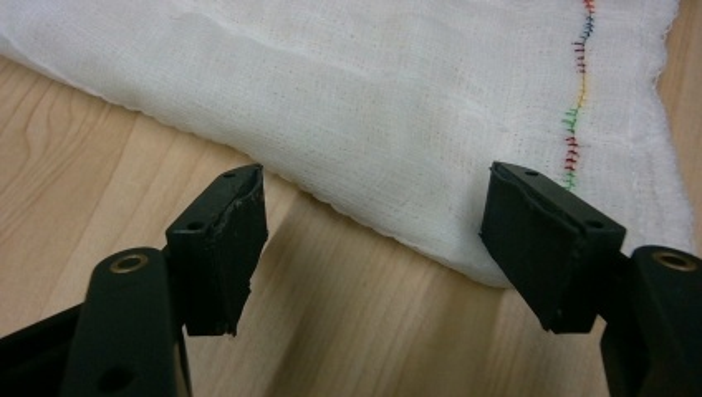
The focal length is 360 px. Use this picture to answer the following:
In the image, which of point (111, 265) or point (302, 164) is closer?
point (111, 265)

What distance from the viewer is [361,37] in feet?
0.408

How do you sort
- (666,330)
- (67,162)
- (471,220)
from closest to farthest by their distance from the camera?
(666,330) → (471,220) → (67,162)

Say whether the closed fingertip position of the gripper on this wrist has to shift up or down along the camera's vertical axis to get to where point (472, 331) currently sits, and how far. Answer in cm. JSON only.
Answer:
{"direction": "down", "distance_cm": 2.9}

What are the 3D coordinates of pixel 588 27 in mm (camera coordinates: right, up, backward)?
(87, 62, -130)

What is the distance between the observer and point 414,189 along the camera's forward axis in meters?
0.099

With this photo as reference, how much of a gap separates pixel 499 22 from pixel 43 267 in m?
0.171

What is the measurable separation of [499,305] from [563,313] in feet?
0.098

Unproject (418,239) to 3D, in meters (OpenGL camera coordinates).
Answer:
(0.020, -0.012, -0.104)

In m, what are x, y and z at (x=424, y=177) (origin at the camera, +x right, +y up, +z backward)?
(0.020, 0.005, -0.096)

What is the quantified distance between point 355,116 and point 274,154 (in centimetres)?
2.8

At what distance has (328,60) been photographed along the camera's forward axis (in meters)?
0.122

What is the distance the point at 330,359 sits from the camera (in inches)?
3.74

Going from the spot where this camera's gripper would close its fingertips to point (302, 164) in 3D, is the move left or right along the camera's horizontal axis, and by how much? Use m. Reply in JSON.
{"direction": "left", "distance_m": 0.025}

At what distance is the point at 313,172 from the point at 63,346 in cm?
7.1

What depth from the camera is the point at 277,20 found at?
0.416ft

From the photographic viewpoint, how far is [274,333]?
0.098 metres

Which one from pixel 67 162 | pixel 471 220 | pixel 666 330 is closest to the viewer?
pixel 666 330

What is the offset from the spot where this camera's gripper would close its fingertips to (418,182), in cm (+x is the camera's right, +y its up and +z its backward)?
(0.8, 1.1, 1.5)

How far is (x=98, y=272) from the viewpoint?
0.209 feet

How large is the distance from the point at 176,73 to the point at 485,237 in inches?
4.36

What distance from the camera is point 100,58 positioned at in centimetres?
12.5

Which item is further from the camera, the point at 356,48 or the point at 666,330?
the point at 356,48

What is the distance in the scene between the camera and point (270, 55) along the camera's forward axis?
122 mm

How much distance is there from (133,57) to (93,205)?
0.175 feet

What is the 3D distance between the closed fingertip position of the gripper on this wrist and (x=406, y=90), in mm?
42

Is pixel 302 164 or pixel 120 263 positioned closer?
pixel 120 263
